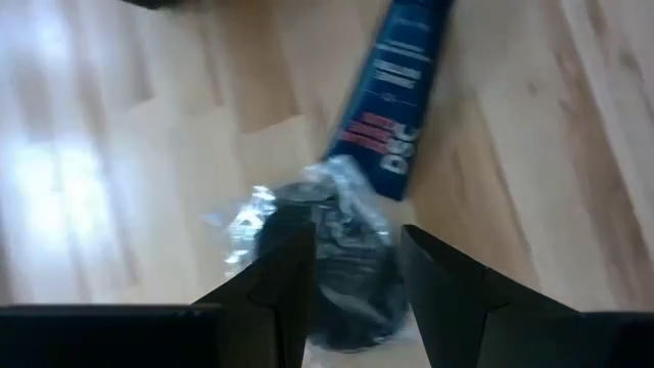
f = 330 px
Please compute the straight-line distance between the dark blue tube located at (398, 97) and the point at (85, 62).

222 mm

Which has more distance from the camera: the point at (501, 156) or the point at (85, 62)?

the point at (85, 62)

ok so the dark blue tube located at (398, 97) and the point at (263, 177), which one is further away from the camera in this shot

the point at (263, 177)

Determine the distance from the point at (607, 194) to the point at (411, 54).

106 mm

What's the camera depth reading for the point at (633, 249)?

141 mm

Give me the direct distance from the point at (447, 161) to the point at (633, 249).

86 mm

